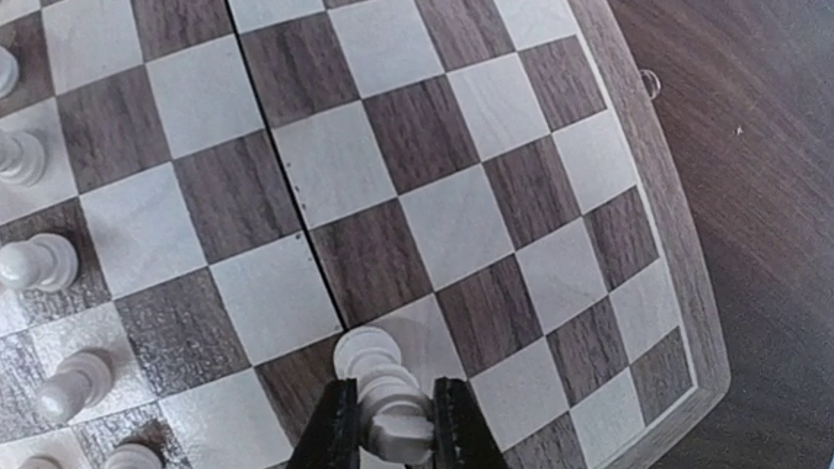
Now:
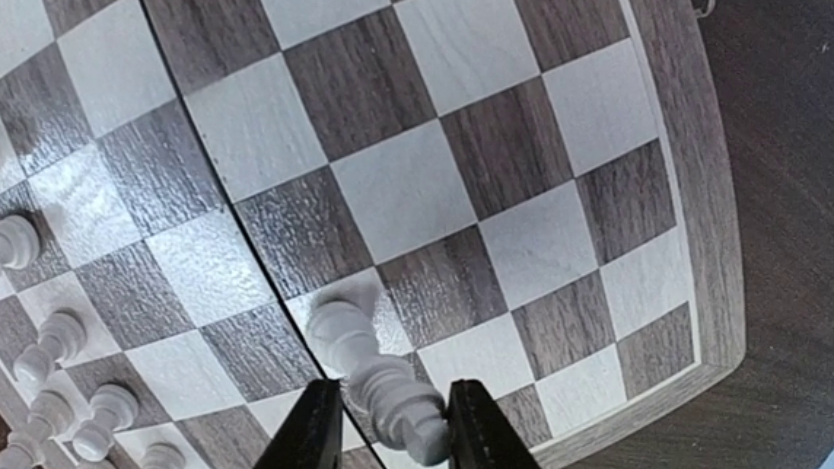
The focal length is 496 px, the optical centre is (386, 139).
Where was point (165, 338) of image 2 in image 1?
[211, 381]
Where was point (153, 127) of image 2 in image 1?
[237, 154]
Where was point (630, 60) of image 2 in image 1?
[609, 125]
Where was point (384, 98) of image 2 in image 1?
[441, 144]
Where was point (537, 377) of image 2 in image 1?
[570, 404]
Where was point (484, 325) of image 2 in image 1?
[525, 350]
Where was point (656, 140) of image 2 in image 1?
[635, 187]
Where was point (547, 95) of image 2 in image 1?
[556, 149]
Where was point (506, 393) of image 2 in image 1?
[547, 423]
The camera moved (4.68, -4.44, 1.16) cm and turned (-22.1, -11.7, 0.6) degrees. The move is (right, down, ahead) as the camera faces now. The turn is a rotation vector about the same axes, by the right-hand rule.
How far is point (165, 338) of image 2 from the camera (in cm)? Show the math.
Match in image 1: (211, 381)
Lens distortion: too large to triangulate
Depth ≈ 13.1 cm
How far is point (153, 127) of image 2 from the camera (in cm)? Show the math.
Match in image 1: (237, 154)
Lens distortion: too large to triangulate
Depth ≈ 12.0 cm
